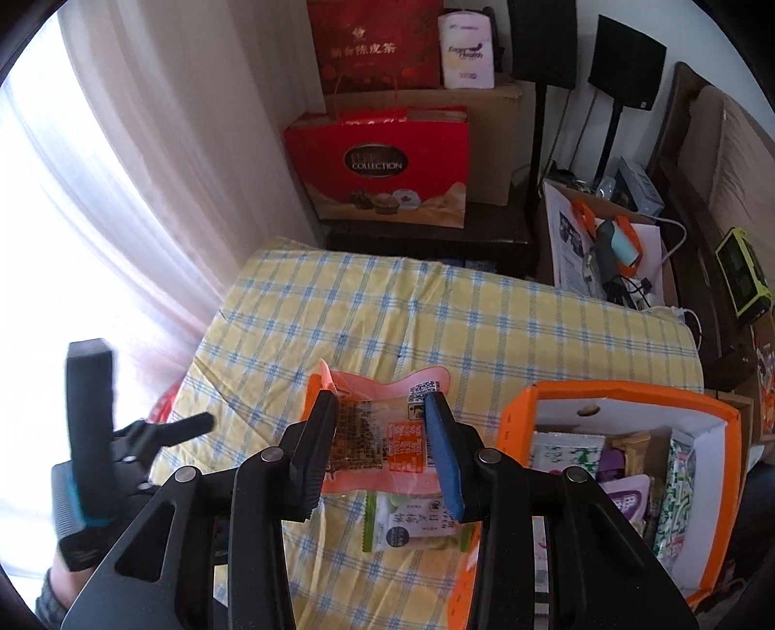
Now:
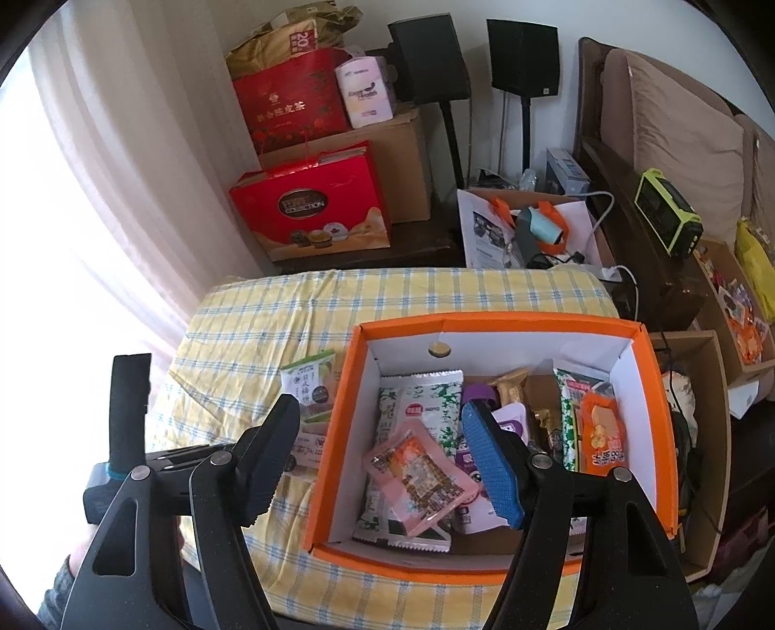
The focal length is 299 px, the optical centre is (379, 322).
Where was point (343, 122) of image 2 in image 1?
[436, 78]
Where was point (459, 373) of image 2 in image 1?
[600, 438]
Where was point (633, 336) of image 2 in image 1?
[729, 420]
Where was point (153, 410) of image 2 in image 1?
[176, 409]
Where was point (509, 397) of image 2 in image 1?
[635, 466]
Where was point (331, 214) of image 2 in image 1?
[407, 180]
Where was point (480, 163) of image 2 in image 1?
[554, 154]
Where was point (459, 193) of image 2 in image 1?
[546, 186]
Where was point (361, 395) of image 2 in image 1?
hidden
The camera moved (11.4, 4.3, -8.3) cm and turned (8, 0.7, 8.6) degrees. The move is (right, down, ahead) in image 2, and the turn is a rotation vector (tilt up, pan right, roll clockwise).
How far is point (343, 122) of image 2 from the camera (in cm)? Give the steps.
Match in image 1: (436, 78)
Lens distortion: too large to triangulate
Estimated depth ~ 54.4 cm
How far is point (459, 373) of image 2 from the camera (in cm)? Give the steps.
Match in image 1: (600, 438)
Lens distortion: too large to triangulate
Estimated depth ~ 24.1 cm
